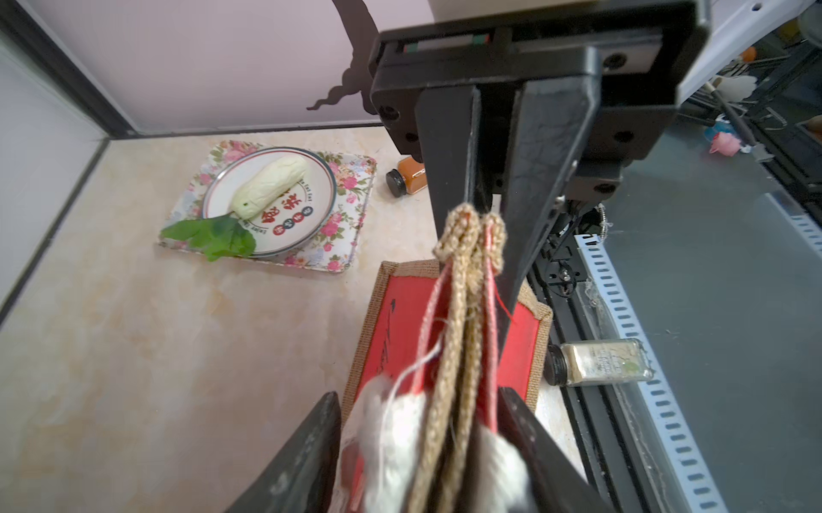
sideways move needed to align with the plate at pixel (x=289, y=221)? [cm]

left by 19.2 cm

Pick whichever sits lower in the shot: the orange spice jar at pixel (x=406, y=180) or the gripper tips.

the gripper tips

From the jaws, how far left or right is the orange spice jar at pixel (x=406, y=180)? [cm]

left by 1.1 cm

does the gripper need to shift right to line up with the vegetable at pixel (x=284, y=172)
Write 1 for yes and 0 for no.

0

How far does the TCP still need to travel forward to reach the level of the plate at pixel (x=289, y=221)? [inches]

13.8 in

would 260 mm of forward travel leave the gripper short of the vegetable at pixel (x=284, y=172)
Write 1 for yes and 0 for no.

1

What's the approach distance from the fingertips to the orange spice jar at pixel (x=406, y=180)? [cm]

39.0 cm

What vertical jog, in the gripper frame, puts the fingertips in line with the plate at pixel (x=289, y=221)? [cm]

down by 8.1 cm

